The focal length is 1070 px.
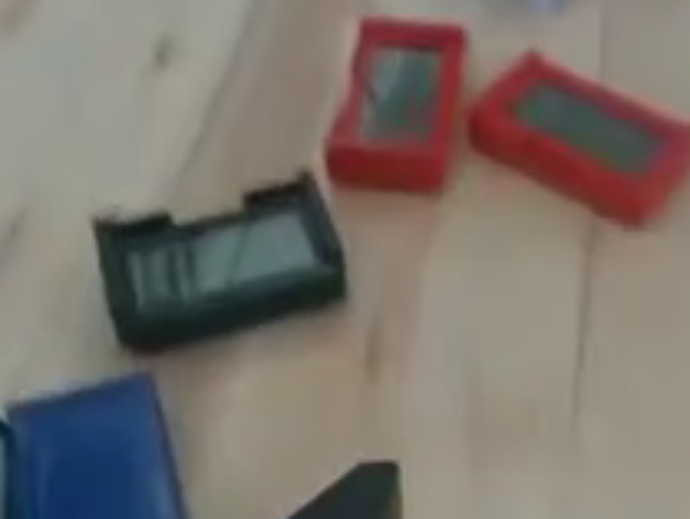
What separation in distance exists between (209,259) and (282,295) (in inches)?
0.92

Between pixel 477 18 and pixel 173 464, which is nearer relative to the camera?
pixel 173 464

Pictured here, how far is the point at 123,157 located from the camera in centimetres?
34.0

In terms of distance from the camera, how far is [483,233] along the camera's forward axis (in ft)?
1.013

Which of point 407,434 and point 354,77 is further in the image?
point 354,77

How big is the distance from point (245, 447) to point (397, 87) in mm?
128

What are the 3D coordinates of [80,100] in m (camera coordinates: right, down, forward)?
(-0.083, -0.050, 0.358)

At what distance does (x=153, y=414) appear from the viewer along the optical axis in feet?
0.846

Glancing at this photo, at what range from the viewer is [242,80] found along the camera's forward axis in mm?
360

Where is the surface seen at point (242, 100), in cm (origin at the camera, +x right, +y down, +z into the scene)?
(-3.2, -5.1, 35.3)

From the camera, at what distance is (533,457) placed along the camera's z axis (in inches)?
10.18

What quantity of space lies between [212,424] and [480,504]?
0.230 ft

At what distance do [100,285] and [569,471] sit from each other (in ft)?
0.454

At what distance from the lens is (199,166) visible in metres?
0.334

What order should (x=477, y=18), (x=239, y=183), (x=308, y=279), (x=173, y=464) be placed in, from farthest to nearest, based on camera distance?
(x=477, y=18) → (x=239, y=183) → (x=308, y=279) → (x=173, y=464)

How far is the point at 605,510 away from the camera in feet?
0.811

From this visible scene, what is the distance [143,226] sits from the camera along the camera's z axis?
302 millimetres
